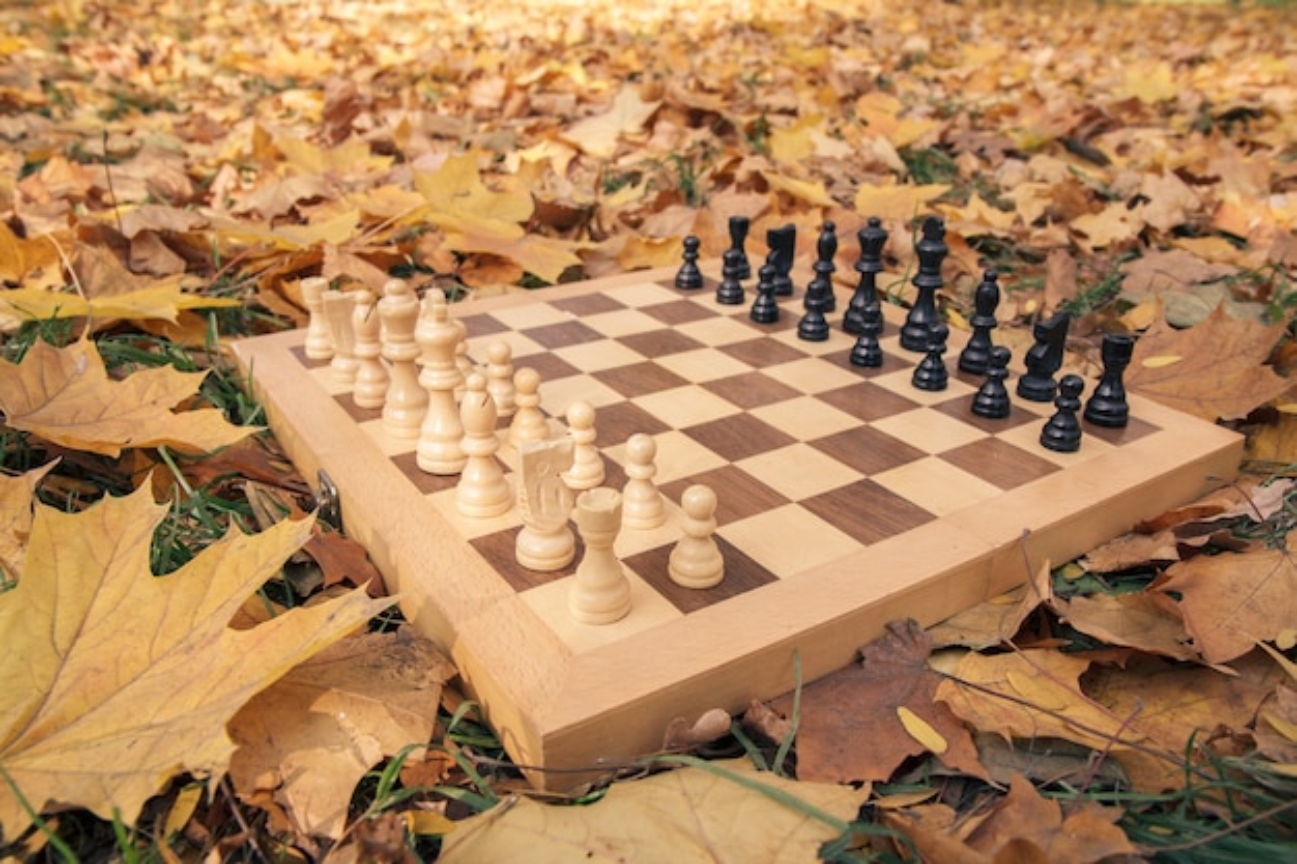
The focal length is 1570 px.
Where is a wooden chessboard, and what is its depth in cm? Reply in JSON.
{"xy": [773, 471], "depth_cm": 68.6}
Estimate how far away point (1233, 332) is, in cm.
78.2
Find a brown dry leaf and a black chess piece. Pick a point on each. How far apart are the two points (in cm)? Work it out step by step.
Brown dry leaf: pixel (336, 724), depth ≈ 55.8 cm
Black chess piece: pixel (925, 284), depth ≈ 80.5 cm
Gap across the image ≈ 30.9 cm
Depth gap = 80.5 - 55.8 = 24.7 cm
Distance = sqrt(gap across the image^2 + depth gap^2) = sqrt(30.9^2 + 24.7^2) = 39.6 cm
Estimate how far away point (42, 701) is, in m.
0.525
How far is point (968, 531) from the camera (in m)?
0.638
